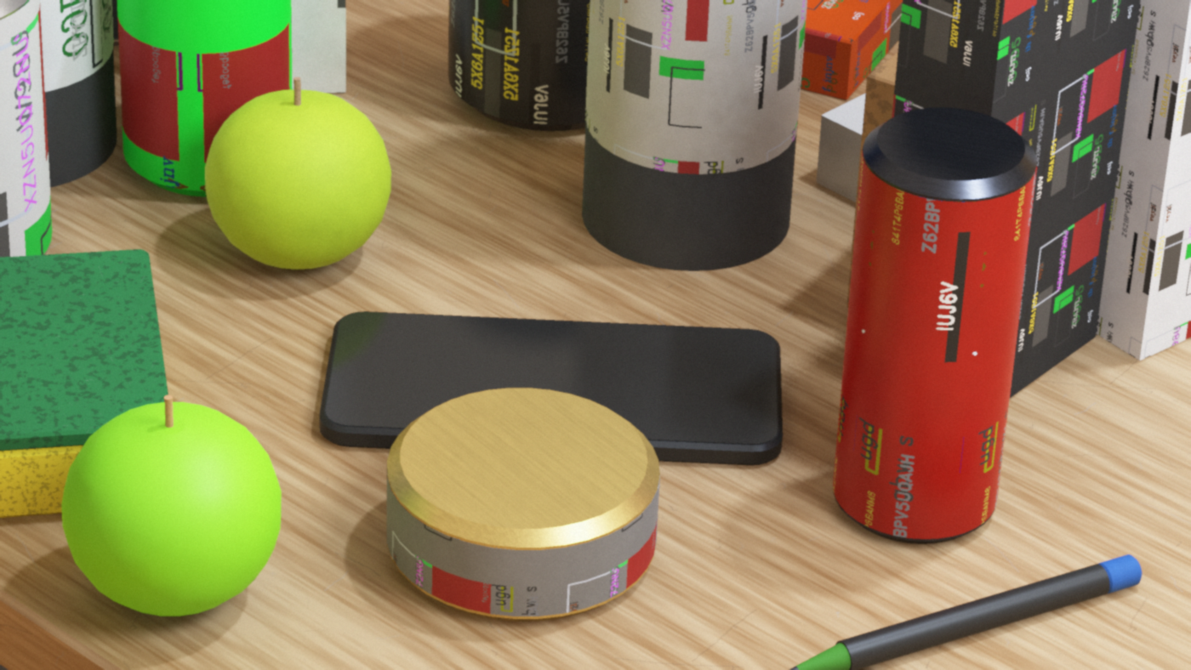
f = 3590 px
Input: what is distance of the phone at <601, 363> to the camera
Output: Approx. 1.21 m.
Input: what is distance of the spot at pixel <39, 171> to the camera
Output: Approx. 1.24 m.
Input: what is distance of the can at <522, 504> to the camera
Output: Approx. 1.09 m.
